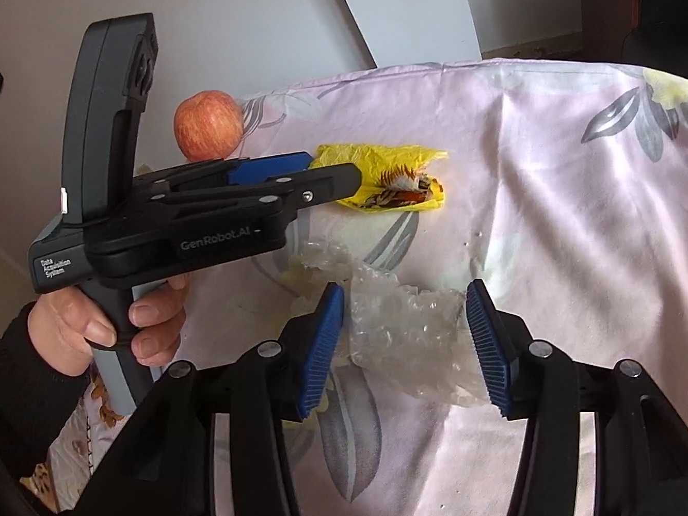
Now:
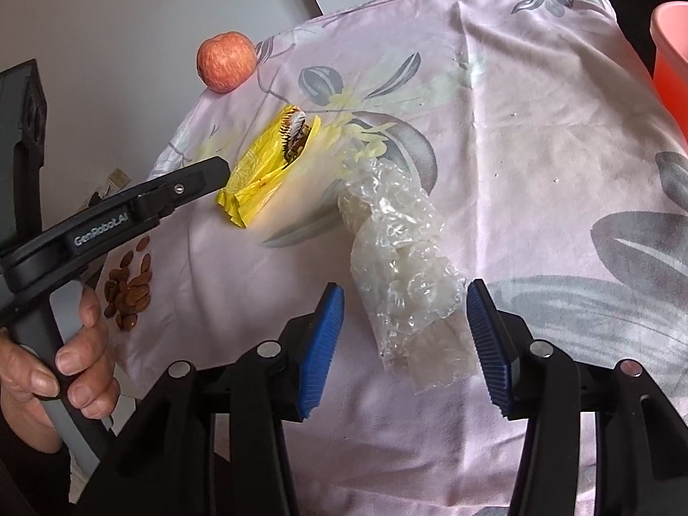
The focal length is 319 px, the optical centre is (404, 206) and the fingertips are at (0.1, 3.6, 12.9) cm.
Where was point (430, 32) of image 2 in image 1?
[448, 159]
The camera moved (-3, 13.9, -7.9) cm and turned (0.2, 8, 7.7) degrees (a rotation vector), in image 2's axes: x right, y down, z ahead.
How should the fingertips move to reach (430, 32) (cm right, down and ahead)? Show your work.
Match in image 1: (448, 159)
Lens distortion: too large to triangulate
Depth ≈ 27.5 cm
Right of the camera ≈ 2.5 cm
Down from the camera ≈ -16.9 cm
Offset = (right, down, depth) - fingertips = (2.5, -16.9, 27.5) - (0.1, 3.6, 12.9) = (2.4, -20.5, 14.6) cm
Between the fingers? no
